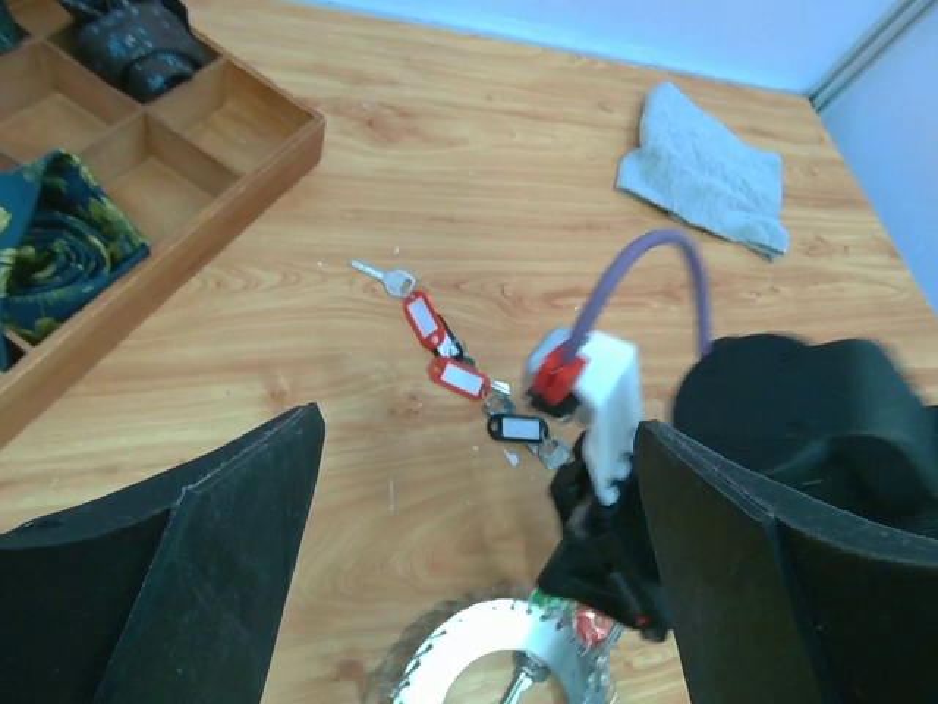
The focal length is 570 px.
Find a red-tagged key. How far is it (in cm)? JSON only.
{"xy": [455, 374], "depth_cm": 43.2}
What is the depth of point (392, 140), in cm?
52.4
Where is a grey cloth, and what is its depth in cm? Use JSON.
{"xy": [718, 184], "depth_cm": 62.6}
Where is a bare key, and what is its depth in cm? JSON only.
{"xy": [399, 282], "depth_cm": 45.6}
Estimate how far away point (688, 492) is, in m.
0.110
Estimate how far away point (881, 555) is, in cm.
6.1
